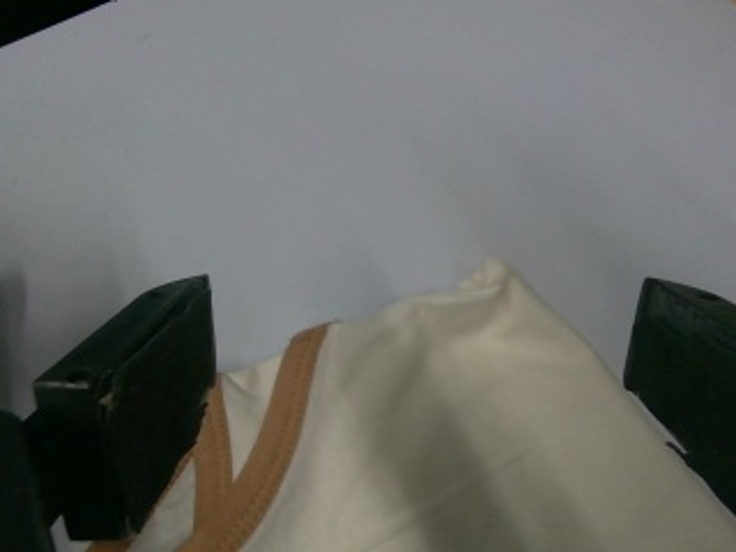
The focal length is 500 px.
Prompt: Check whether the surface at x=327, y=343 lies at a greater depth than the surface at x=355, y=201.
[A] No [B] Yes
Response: [A] No

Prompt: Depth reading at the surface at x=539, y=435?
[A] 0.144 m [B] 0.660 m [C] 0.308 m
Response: [A] 0.144 m

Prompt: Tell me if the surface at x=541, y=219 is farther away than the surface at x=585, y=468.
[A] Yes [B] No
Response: [A] Yes

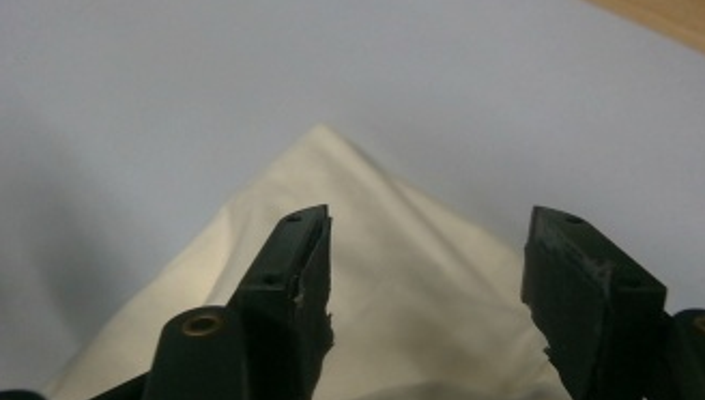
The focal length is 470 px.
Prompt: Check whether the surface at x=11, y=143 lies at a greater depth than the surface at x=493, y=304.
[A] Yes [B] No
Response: [A] Yes

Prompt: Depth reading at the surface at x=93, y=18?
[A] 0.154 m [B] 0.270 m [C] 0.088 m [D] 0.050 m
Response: [B] 0.270 m

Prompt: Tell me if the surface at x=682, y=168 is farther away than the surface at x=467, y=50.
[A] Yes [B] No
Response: [B] No

